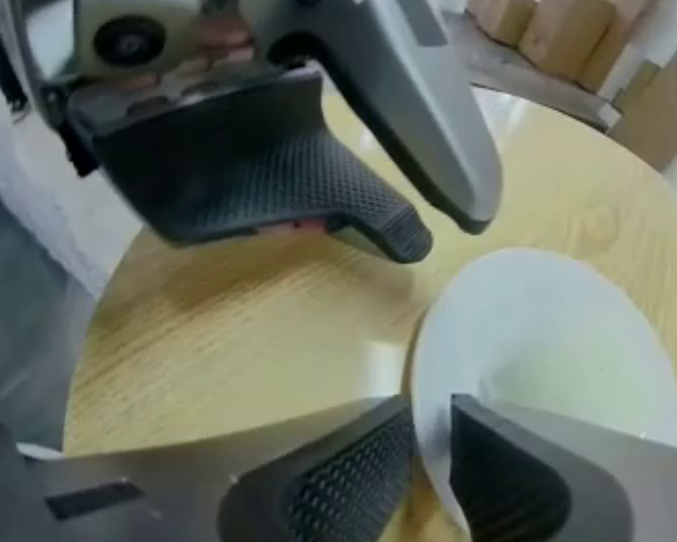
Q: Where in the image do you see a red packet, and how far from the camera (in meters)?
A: Can't see any red packet.
